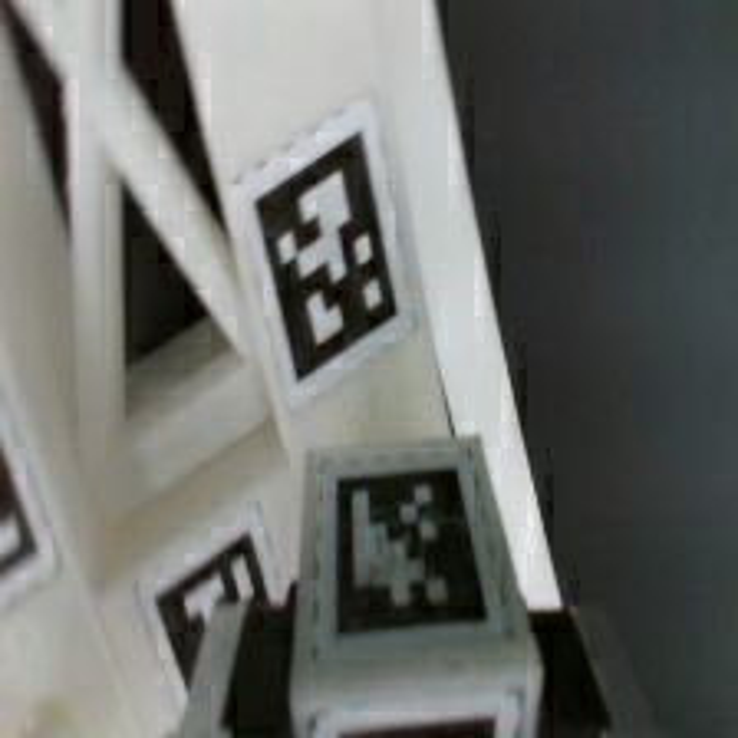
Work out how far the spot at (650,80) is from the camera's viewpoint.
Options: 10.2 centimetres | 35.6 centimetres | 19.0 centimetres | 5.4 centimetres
19.0 centimetres
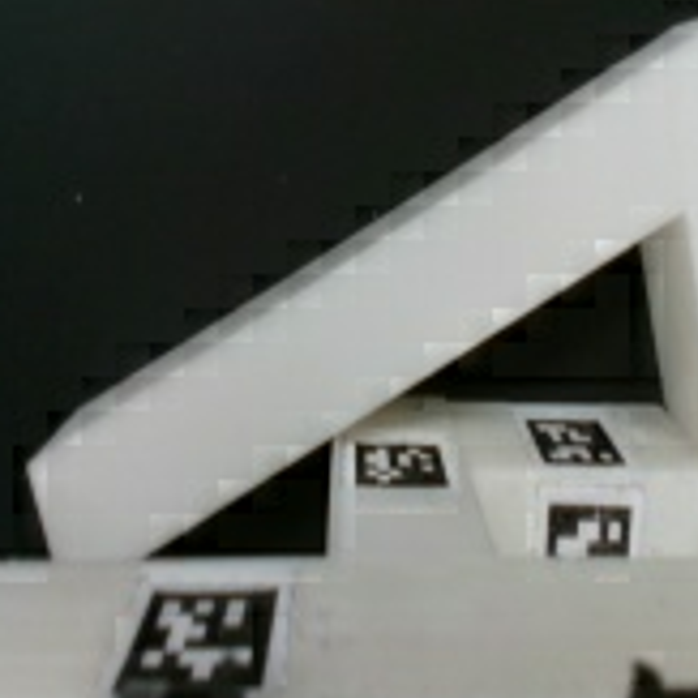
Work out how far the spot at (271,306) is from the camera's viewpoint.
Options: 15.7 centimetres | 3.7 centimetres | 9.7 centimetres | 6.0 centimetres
15.7 centimetres
